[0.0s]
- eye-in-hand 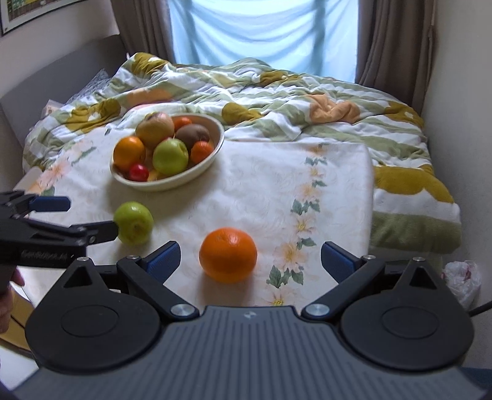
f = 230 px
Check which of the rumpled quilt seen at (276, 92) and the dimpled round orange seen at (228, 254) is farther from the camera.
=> Farther: the rumpled quilt
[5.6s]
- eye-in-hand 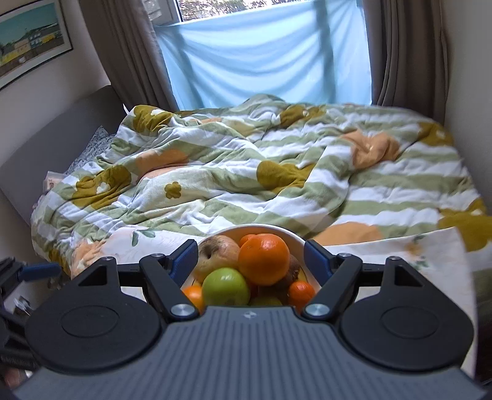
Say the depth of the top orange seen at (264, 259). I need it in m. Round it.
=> Approximately 0.22m.
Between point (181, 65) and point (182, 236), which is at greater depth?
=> The more distant is point (181, 65).
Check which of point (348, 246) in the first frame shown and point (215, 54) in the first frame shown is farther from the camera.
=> Point (215, 54) in the first frame shown.
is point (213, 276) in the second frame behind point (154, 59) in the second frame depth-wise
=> no
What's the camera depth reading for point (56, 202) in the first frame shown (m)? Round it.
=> 0.19m from the camera.
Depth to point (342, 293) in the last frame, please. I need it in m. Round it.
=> It's roughly 0.06m from the lens.
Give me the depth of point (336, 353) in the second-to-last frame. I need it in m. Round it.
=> Looks like 0.04m.
